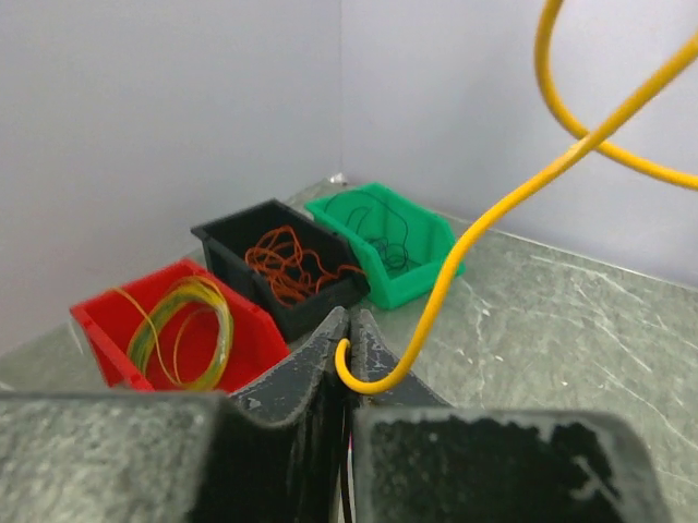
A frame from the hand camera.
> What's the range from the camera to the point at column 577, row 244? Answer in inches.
About 28.0in.
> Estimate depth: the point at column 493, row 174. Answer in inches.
About 29.0in.
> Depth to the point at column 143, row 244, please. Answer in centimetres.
About 59.5cm.
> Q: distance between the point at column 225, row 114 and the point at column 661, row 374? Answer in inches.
About 23.9in.
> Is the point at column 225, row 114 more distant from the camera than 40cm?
Yes.
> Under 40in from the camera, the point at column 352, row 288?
Yes.
